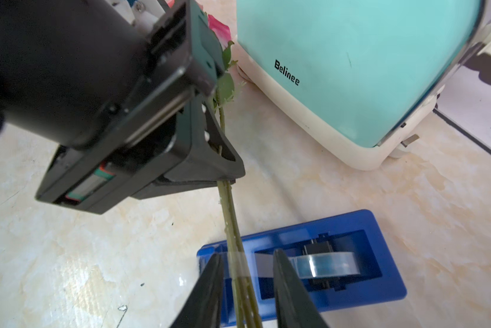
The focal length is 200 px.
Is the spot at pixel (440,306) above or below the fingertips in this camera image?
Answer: below
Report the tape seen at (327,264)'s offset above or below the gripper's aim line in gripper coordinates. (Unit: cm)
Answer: 3.4 down
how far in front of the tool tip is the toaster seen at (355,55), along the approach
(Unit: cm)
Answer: 12.9
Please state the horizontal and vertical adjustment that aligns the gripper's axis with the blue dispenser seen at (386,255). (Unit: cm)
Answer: 10.4 right and 4.7 down
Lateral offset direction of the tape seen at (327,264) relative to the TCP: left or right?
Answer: right
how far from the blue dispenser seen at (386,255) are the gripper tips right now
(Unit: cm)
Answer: 12.1
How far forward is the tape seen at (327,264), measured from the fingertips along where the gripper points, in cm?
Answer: 2.4
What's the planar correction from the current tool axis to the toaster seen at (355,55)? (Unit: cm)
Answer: 9.3 right and 7.9 up
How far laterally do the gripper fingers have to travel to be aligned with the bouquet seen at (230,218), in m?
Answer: 0.012 left
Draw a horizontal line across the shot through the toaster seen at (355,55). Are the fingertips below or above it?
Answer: below
